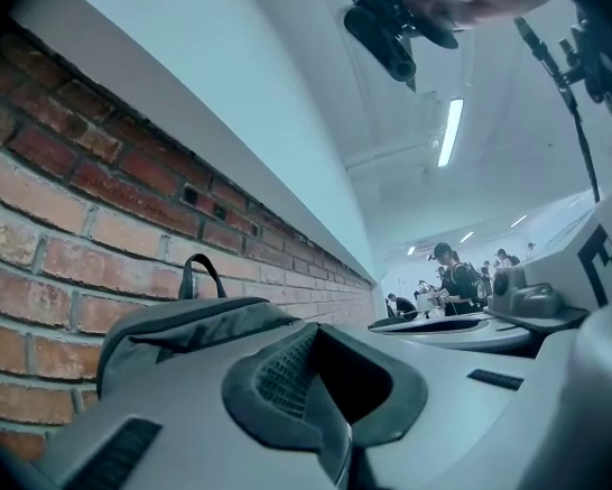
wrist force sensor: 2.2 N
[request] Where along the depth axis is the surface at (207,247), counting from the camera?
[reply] About 0.32m
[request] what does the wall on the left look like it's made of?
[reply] reddish and tan bricks
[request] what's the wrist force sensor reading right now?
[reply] the wrist force sensor reads 2.2 N.
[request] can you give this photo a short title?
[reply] busy room beyond the grey equipment
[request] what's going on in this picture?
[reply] a wide-angle view looks past grey equipment and a dark bag beside a wall, with several people further back in a bright room.
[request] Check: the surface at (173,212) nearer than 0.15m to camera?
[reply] No
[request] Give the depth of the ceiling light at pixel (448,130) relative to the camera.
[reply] About 1.38m
